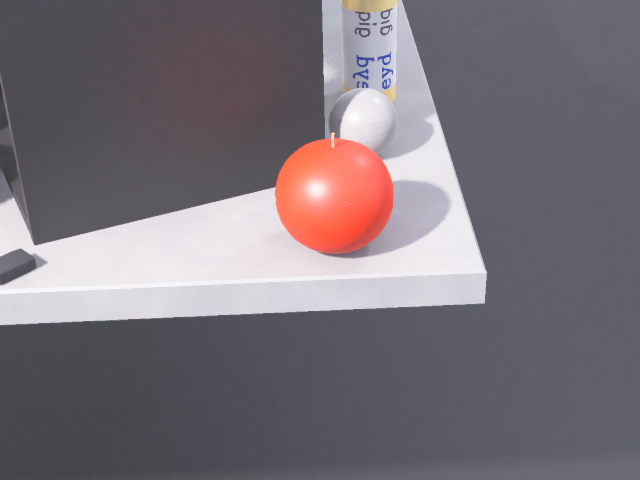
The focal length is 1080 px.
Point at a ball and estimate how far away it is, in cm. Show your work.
Position in the image: (364, 119)
Endpoints: (332, 106), (396, 129)
Span in the image = √((396 - 332)² + (129 - 106)²) = 68 px
Actual span ≈ 5.4 cm
Distance = focal length × actual span / span in the image = 1080 × 5.4 / 68 = 85.8 cm
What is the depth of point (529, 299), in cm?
178.2
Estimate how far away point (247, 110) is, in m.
0.803
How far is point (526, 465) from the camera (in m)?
1.456
